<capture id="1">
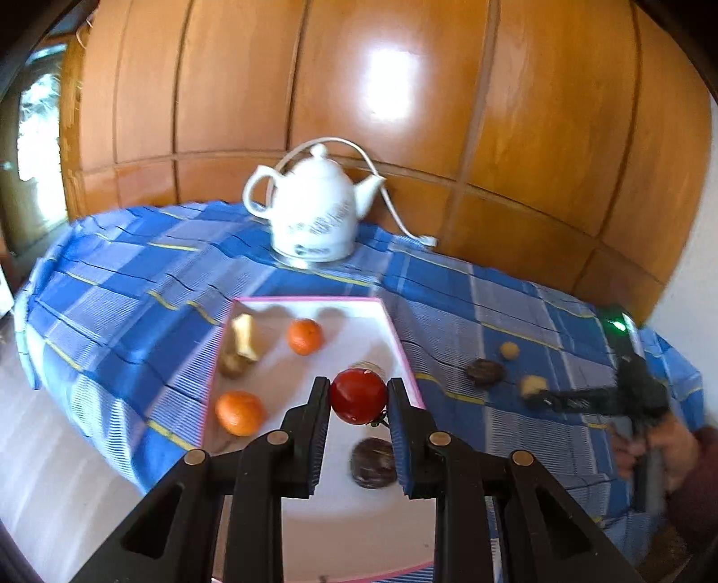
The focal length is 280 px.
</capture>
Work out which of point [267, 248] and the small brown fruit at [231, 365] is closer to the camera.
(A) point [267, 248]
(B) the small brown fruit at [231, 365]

(B)

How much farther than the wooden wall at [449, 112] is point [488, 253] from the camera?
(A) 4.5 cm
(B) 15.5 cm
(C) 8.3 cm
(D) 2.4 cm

(B)

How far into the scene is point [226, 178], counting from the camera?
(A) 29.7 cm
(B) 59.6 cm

(B)

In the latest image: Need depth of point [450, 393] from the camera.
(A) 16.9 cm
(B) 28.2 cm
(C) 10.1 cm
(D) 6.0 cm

(B)

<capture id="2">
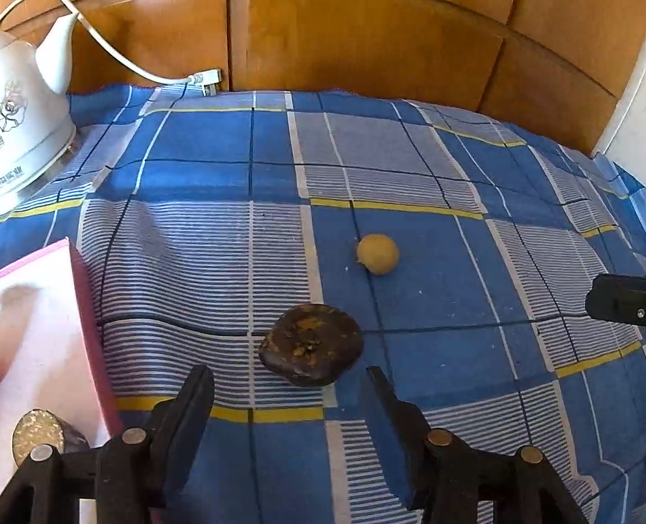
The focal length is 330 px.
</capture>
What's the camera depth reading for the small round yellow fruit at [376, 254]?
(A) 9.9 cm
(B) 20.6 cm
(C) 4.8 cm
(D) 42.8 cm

(B)

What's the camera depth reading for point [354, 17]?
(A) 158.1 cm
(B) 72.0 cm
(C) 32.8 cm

(C)

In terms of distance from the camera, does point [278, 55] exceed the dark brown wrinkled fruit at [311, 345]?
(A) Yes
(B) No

(A)

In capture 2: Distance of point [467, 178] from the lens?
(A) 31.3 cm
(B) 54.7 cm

(A)

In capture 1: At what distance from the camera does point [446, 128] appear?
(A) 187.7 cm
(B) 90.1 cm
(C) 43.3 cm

(C)

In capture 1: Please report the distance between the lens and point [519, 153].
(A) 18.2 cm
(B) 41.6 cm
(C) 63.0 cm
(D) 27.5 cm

(B)

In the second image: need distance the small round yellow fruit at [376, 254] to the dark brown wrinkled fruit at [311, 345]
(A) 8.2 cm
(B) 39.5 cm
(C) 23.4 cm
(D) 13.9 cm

(A)

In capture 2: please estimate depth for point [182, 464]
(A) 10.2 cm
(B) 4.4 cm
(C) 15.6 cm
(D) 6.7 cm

(D)

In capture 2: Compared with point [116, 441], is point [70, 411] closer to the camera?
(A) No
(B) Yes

(A)

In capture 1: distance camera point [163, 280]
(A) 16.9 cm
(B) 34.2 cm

(B)

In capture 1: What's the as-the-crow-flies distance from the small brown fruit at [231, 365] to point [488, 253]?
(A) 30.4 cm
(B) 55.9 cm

(B)

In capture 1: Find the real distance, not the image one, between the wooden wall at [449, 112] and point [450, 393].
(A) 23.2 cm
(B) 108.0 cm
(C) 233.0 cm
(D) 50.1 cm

(D)

